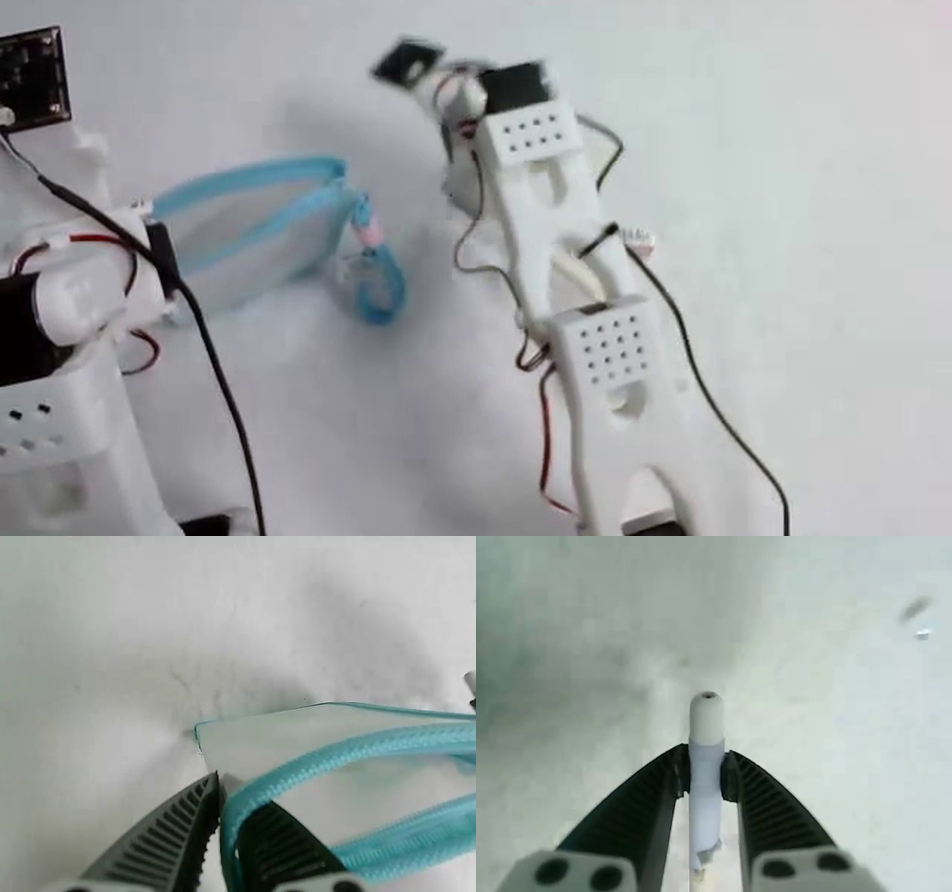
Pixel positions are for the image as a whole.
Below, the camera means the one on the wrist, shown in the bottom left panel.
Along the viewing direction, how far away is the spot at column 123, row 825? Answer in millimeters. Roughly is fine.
281 millimeters

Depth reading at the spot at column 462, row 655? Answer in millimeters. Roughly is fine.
320 millimeters

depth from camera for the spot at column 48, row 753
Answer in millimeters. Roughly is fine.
291 millimeters

